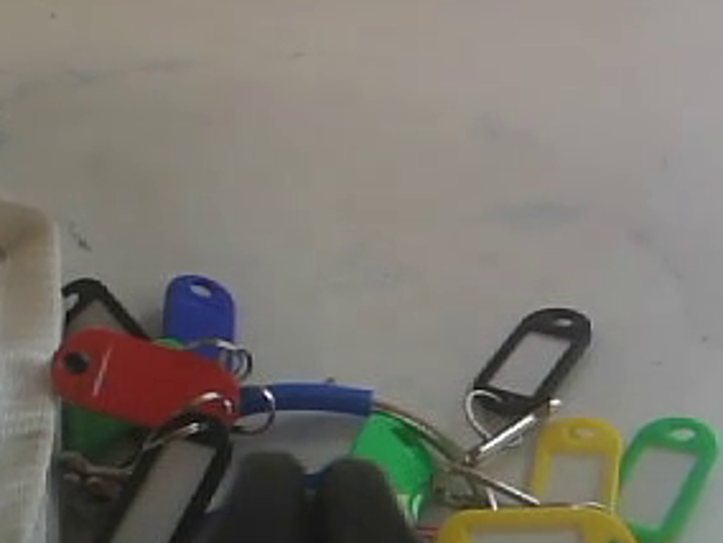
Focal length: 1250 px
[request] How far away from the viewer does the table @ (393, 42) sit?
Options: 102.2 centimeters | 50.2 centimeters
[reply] 50.2 centimeters
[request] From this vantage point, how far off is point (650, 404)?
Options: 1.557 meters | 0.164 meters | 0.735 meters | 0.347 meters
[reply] 0.347 meters
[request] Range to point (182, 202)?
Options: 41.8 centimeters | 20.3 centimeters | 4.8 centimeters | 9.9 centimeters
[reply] 41.8 centimeters
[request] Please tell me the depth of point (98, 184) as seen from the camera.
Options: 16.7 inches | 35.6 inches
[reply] 16.7 inches
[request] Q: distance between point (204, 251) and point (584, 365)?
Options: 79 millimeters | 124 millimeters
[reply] 124 millimeters
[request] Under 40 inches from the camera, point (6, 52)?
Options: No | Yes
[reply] Yes
